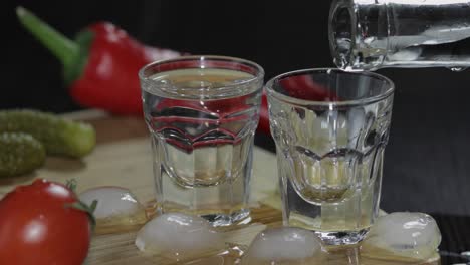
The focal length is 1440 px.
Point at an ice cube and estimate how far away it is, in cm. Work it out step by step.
Location: (178, 236)
Edge pixels: (137, 235), (222, 238)
Apparent span = √((222 - 137)² + (238 - 235)²) = 85 px
True span ≈ 3.2 cm
Distance = focal length · true span / apparent span = 1440 · 3.2 / 85 = 54.2 cm
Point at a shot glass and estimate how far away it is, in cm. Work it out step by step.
Location: (330, 148)
Edge pixels: (326, 69), (334, 244)
Apparent span = √((334 - 326)² + (244 - 69)²) = 175 px
True span ≈ 6.5 cm
Distance = focal length · true span / apparent span = 1440 · 6.5 / 175 = 53.5 cm
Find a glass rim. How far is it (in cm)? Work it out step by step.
Location: (205, 58)
Edge pixels: (139, 71), (263, 74)
Apparent span = √((263 - 139)² + (74 - 71)²) = 124 px
True span ≈ 4.8 cm
Distance = focal length · true span / apparent span = 1440 · 4.8 / 124 = 55.7 cm
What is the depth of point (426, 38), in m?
0.53
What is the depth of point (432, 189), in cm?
60.7
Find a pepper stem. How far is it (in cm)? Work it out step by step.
Location: (49, 37)
Edge pixels: (16, 8), (75, 59)
Apparent span = √((75 - 16)² + (59 - 8)²) = 78 px
True span ≈ 3.9 cm
Distance = focal length · true span / apparent span = 1440 · 3.9 / 78 = 72.0 cm
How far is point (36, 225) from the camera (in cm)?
50.1
